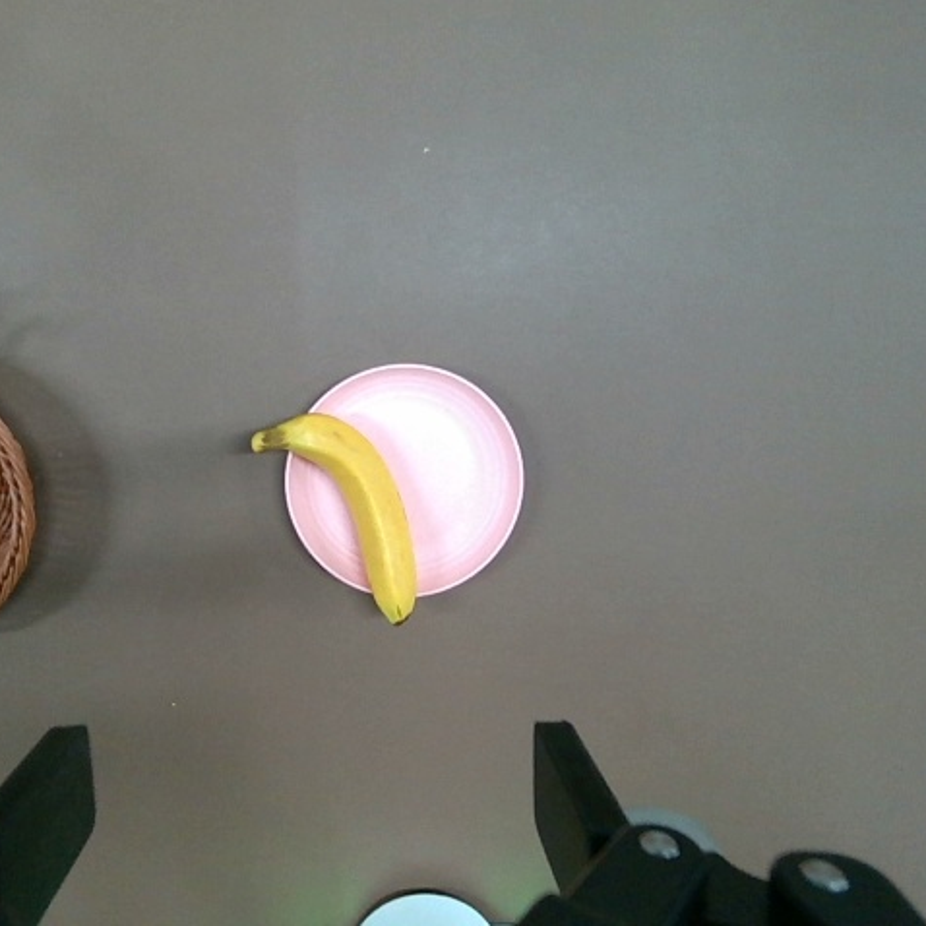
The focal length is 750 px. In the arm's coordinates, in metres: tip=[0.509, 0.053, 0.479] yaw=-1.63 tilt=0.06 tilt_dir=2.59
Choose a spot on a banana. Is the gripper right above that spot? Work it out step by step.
Banana: pixel (326, 440)
Where the gripper would land: (359, 444)
Error right in the image ~ -0.025 m
Error up in the image ~ 0.006 m
Image right, in the arm's axes = (cos(yaw), sin(yaw)) = (cos(-1.63), sin(-1.63)) = (-0.059, -0.998)
Image up, in the arm's axes = (-sin(yaw), cos(yaw)) = (0.998, -0.059)
Move = error right * image right + error up * image up = -0.025 * (-0.059, -0.998) + 0.006 * (0.998, -0.059) = (0.007, 0.025) m
New position = tip + move = (0.509, 0.053) + (0.007, 0.025) = (0.516, 0.078) m
Distance to move = sqrt(0.007**2 + 0.025**2) = 0.026 m
Lined up (within 0.02 m)? 0.026 >= 0.02, so no
